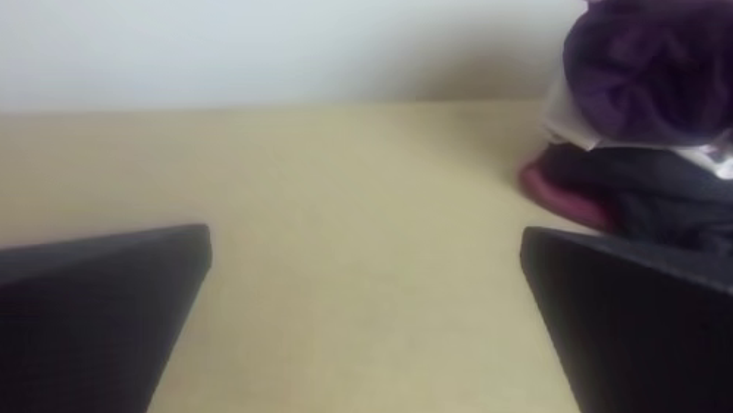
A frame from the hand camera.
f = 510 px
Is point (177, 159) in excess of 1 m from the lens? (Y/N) N
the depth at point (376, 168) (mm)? Somewhere near 447 mm.
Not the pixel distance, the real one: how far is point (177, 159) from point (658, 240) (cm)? About 45.6 cm.
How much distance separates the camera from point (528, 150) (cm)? It's roughly 43.6 cm from the lens.
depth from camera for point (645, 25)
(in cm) It's about 25.5 cm away.
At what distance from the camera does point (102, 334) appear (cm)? Roughly 6.9 cm.
